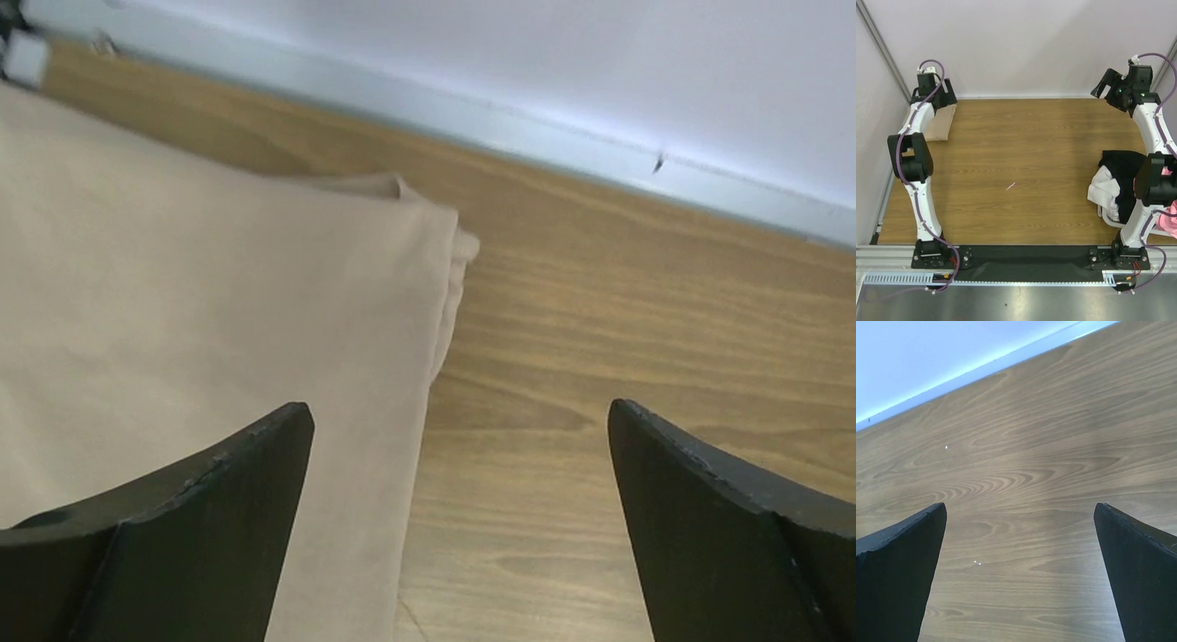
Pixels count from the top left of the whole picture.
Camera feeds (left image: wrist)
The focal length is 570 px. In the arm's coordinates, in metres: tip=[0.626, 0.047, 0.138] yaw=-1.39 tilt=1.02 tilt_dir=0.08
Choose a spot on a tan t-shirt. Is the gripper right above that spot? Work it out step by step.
Tan t-shirt: pixel (187, 289)
Spot straight below the gripper: (410, 416)
Gap right in the picture ≈ -0.089 m
Gap up in the picture ≈ 0.052 m
Picture right, in the arm's axes = (cos(yaw), sin(yaw)) = (cos(-1.39), sin(-1.39)) = (0.180, -0.984)
Picture up, in the arm's axes = (-sin(yaw), cos(yaw)) = (0.984, 0.180)
Move = gap right × picture right + gap up × picture up = -0.089 × (0.180, -0.984) + 0.052 × (0.984, 0.180) = (0.035, 0.097) m
Goal = tip + move = (0.626, 0.047) + (0.035, 0.097) = (0.661, 0.144) m
Distance to move = √(0.035² + 0.097²) = 0.103 m
Lined up (within 0.02 m)? 0.103 ≥ 0.02, so no
